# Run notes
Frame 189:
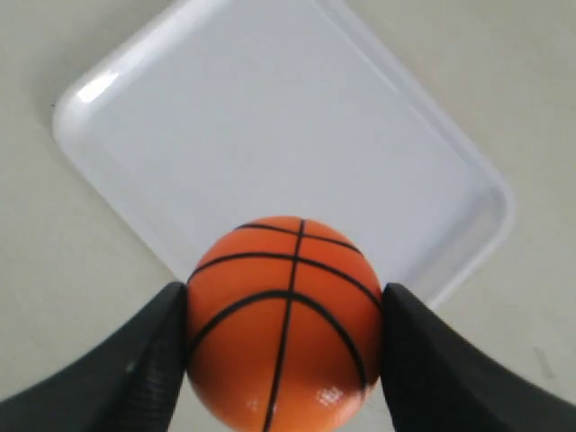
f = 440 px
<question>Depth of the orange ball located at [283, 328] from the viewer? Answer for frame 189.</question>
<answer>3.7 inches</answer>
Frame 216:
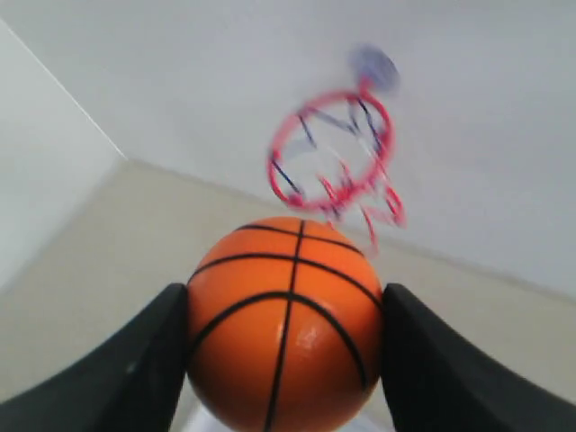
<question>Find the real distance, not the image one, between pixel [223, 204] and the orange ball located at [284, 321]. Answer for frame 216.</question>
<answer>25.0 inches</answer>
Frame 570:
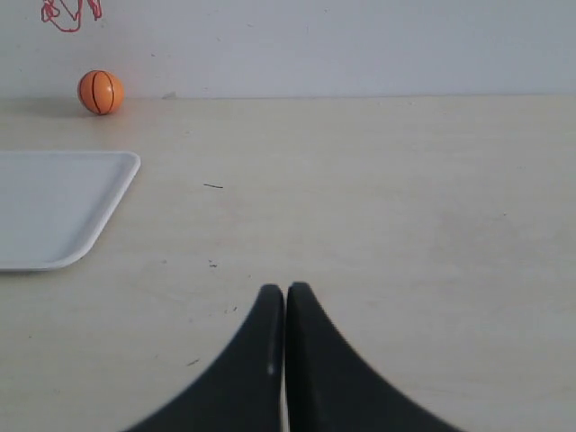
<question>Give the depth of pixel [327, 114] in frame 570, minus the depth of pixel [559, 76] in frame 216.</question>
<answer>13.6 inches</answer>
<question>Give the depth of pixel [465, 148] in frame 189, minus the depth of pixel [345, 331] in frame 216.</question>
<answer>7.8 inches</answer>
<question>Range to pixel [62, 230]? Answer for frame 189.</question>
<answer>10.5 inches</answer>
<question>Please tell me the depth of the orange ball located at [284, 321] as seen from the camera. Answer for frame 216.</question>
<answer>3.8 inches</answer>
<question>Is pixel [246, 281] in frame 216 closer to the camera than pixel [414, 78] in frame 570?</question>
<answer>yes</answer>
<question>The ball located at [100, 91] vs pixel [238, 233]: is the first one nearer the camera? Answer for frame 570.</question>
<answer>no</answer>
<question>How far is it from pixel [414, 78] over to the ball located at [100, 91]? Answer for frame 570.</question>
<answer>17.2 inches</answer>
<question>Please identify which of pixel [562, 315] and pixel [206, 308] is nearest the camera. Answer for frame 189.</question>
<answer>pixel [206, 308]</answer>
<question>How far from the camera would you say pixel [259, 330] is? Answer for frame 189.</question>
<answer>3.6 inches</answer>
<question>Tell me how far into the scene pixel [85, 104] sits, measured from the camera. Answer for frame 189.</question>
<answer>10.8 inches</answer>
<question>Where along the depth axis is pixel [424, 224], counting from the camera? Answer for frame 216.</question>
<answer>18.4 inches</answer>
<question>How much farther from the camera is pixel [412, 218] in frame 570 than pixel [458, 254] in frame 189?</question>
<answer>5.0 inches</answer>
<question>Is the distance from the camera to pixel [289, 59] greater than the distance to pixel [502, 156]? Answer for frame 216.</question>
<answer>yes</answer>
